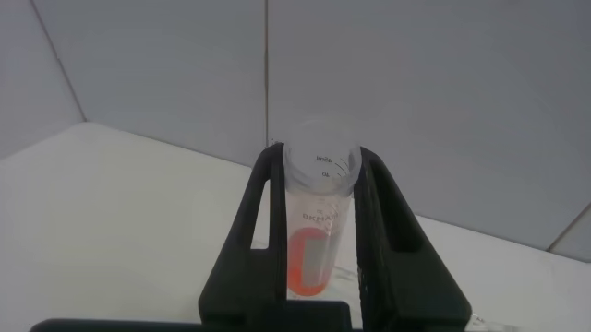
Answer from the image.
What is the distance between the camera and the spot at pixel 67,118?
0.543 m

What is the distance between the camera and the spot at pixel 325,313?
0.064 m

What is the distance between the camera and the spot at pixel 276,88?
0.396 m

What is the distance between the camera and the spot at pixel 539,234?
0.375 m

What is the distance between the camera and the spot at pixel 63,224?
0.401 m

